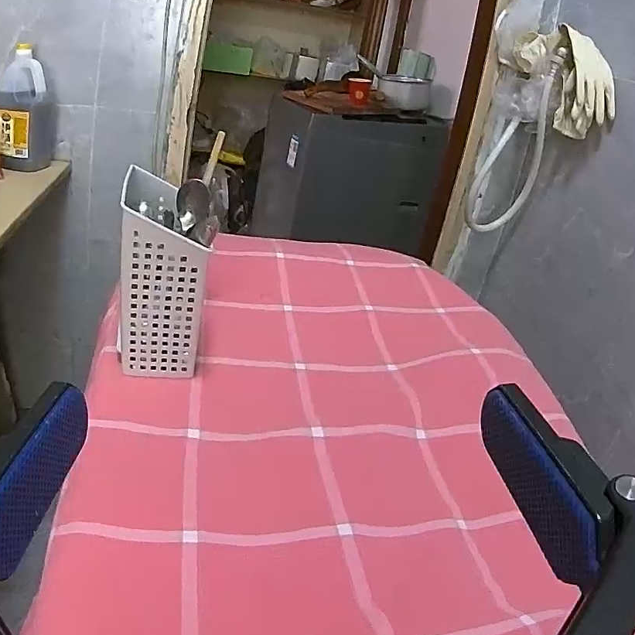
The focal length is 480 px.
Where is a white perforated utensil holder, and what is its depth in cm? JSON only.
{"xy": [161, 265], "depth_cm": 37.7}
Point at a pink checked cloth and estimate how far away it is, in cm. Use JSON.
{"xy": [294, 527], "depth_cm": 28.5}
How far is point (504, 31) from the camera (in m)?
0.942
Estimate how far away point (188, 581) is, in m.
0.232
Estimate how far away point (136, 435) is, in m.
0.350
